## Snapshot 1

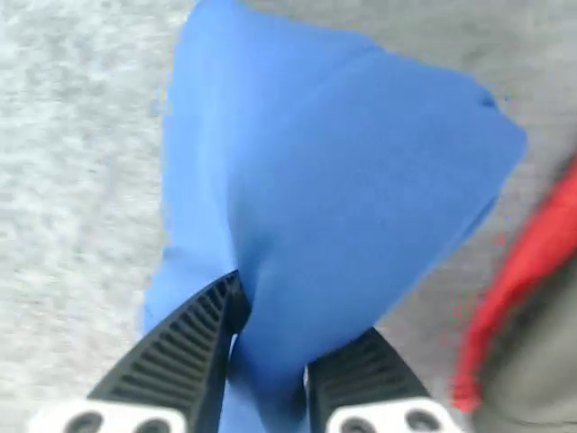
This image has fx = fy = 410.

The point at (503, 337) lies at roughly 8.7 inches from the camera.
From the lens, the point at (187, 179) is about 7.3 inches away.
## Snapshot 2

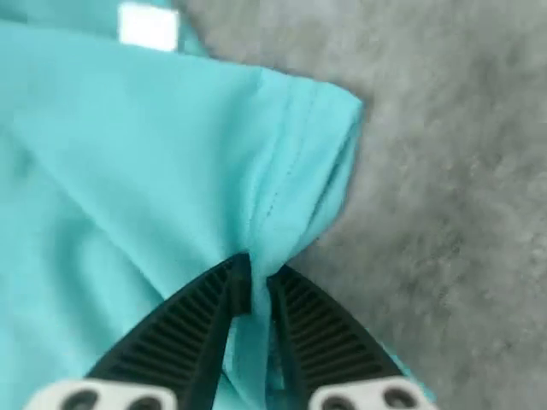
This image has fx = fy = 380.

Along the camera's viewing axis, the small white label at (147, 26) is 4.3 inches out.
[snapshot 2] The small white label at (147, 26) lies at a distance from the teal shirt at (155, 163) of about 1.5 inches.
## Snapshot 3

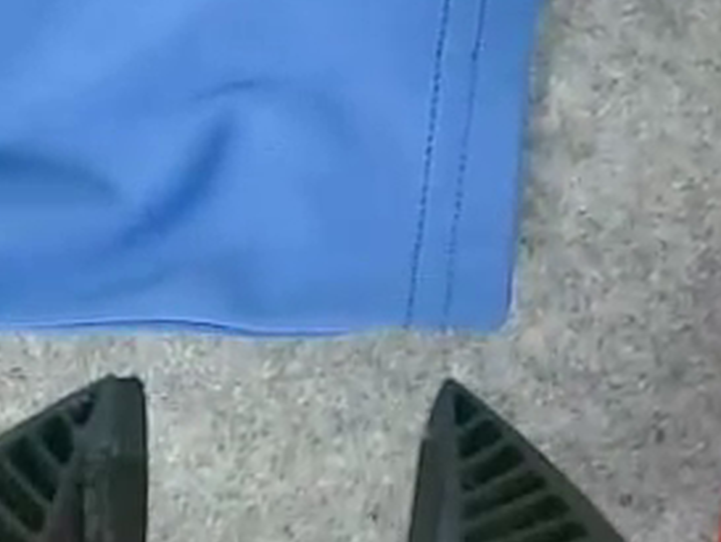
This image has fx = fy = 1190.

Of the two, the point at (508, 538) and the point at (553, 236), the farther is the point at (553, 236).
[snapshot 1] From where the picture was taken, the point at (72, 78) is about 7.7 inches away.
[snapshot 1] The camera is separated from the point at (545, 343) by 8.0 inches.
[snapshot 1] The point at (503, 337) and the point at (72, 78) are 10.1 inches apart.
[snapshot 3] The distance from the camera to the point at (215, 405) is 10.1 inches.
